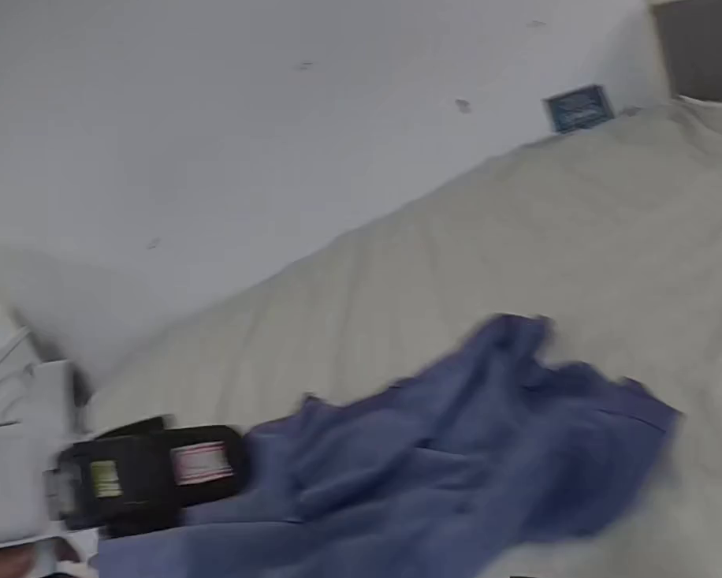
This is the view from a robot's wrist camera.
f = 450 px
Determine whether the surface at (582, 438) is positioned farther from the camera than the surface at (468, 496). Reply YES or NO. NO
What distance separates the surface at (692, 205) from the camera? About 459 millimetres
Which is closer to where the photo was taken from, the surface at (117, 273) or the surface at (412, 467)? The surface at (412, 467)
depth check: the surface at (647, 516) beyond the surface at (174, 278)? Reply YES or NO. NO
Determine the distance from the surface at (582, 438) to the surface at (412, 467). About 145 millimetres
